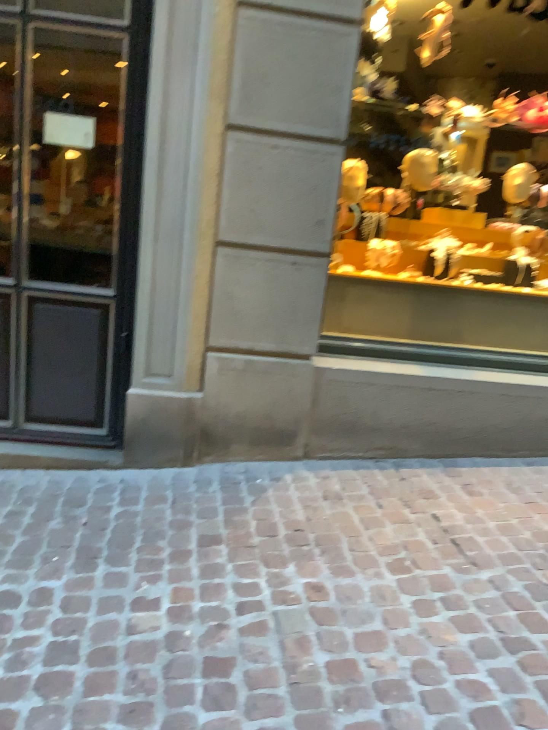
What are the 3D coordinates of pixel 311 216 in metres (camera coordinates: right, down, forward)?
(0.17, -0.62, 2.70)

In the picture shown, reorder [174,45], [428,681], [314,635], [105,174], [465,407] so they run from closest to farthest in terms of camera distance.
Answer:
[428,681] < [314,635] < [174,45] < [105,174] < [465,407]

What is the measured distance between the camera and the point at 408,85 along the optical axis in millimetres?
3139

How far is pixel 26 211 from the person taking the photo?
2.70m

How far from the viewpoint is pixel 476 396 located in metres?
2.99

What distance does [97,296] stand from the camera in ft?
9.14

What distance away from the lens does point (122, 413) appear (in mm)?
2814

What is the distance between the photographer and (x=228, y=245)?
2.70m

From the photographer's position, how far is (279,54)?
8.30 feet

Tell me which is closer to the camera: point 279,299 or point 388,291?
point 279,299

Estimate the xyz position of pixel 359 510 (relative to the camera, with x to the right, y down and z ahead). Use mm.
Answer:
(354, 627, 2484)

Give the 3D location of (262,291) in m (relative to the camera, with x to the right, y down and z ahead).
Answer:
(-0.05, -0.30, 2.77)

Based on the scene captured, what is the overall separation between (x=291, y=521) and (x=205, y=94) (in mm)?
1772

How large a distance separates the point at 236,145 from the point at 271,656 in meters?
1.97

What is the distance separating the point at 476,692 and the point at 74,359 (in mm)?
2116

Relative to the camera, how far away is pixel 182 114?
2.53 metres

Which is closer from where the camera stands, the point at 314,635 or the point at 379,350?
the point at 314,635

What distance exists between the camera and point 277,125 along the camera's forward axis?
260cm

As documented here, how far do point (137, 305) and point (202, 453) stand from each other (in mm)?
756

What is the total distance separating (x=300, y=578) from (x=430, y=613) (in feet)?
1.40

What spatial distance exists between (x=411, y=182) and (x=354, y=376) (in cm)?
118

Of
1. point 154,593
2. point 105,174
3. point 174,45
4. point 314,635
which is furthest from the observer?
point 105,174

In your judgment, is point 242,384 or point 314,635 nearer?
point 314,635
